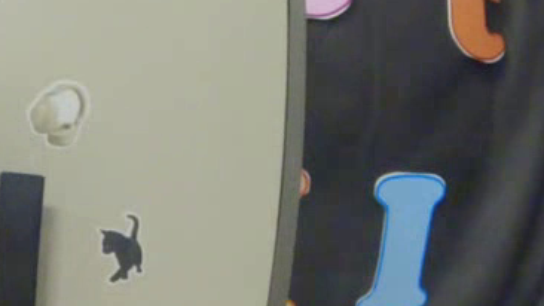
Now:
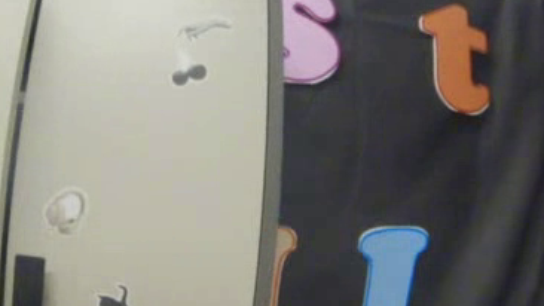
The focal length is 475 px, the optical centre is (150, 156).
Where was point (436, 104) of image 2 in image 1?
[451, 49]
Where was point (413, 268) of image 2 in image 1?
[430, 219]
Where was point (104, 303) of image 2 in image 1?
[109, 241]
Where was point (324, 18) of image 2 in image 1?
out of view
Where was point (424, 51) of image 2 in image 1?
out of view
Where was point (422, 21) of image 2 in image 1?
out of view
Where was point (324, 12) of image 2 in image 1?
out of view
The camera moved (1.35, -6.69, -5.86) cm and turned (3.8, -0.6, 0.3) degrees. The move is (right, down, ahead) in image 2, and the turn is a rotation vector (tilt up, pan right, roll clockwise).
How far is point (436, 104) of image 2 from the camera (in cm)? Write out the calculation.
Match in image 1: (451, 49)
Lens distortion: too large to triangulate
Depth by eye ~ 85.9 cm
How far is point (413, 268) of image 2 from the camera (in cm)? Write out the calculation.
Match in image 1: (430, 219)
Lens distortion: too large to triangulate
Depth by eye ~ 83.7 cm
